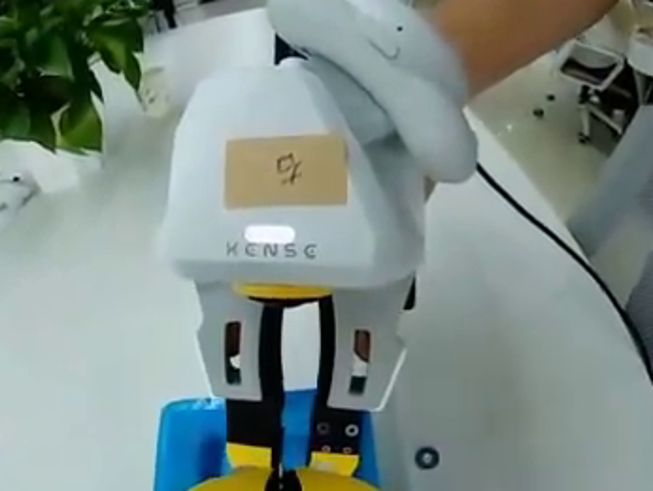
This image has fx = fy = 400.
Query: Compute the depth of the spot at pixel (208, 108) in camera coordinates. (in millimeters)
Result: 86 mm
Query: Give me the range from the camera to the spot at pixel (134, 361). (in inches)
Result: 11.4 in
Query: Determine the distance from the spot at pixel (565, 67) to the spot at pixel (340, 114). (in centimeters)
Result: 225.4 cm
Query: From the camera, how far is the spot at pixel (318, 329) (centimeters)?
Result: 30.5 cm
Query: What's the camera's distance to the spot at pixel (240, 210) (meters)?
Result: 0.080 m
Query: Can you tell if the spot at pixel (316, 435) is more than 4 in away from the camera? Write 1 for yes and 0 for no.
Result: 1
